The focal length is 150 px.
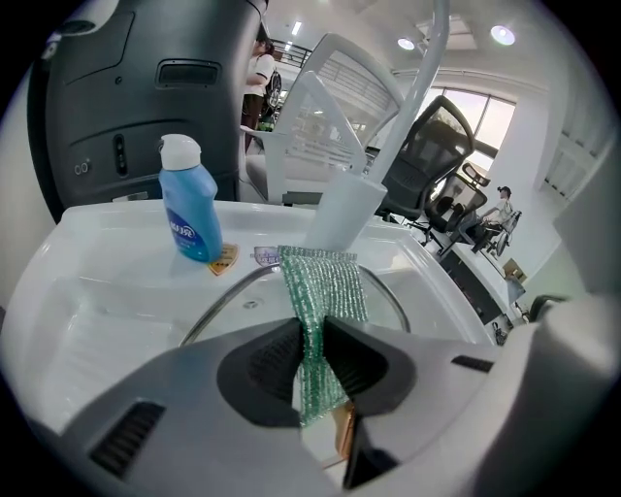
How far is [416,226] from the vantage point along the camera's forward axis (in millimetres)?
1851

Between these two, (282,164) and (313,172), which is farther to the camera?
(313,172)

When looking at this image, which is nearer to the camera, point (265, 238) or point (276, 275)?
point (276, 275)

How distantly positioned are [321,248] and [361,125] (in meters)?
0.584

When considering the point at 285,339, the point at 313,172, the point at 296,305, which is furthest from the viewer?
the point at 313,172

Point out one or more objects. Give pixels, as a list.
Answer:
- white cap [180, 152]
- green glittery mesh scrubbing cloth [328, 284]

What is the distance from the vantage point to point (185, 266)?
0.126m

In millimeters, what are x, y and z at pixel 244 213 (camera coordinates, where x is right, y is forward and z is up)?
(-85, 178, 46)

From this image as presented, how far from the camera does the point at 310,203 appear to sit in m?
0.549

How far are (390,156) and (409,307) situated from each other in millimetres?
256

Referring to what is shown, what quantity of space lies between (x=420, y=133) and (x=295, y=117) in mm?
515

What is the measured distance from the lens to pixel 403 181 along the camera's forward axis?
2.171 ft

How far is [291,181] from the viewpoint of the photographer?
0.458m

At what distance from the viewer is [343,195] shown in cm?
12.0

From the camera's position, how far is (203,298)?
0.388 ft

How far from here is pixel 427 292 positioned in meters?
0.218

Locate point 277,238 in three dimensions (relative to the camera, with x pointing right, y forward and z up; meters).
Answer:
(-0.042, 0.193, 0.014)

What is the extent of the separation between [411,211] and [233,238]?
92.2cm
